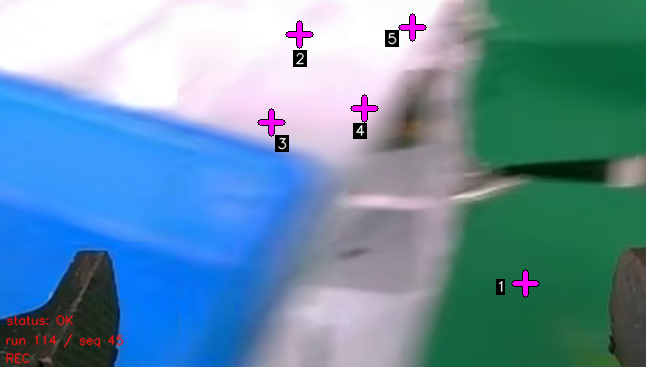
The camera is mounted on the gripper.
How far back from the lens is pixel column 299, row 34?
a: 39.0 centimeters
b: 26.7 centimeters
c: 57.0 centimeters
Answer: c: 57.0 centimeters
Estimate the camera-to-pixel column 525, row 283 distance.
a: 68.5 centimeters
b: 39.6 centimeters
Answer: a: 68.5 centimeters
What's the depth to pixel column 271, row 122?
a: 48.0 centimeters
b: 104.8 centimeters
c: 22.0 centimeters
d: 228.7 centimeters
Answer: a: 48.0 centimeters
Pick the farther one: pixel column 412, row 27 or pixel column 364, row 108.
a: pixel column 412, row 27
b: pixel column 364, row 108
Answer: a: pixel column 412, row 27
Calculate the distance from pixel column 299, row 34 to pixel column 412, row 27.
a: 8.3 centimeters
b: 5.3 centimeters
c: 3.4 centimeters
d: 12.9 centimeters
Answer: a: 8.3 centimeters
